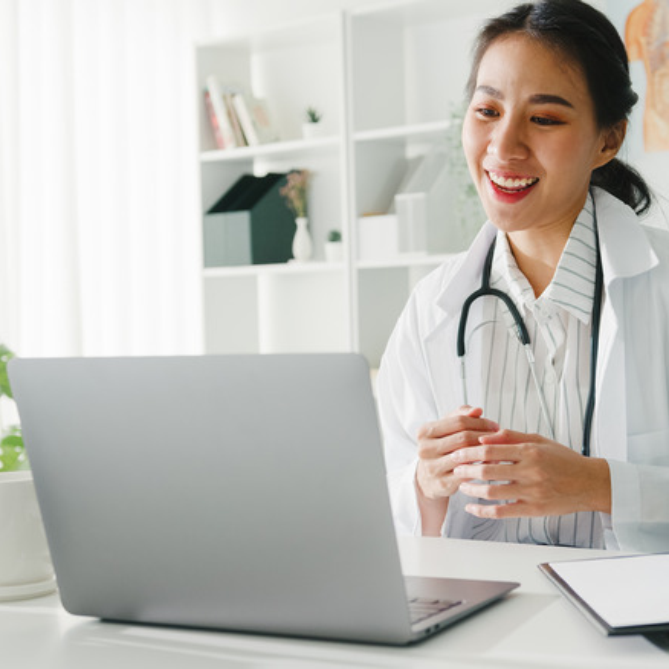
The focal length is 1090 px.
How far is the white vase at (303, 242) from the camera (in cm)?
367.0
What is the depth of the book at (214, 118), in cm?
377.7
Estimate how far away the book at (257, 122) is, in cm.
372.7
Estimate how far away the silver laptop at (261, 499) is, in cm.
85.3
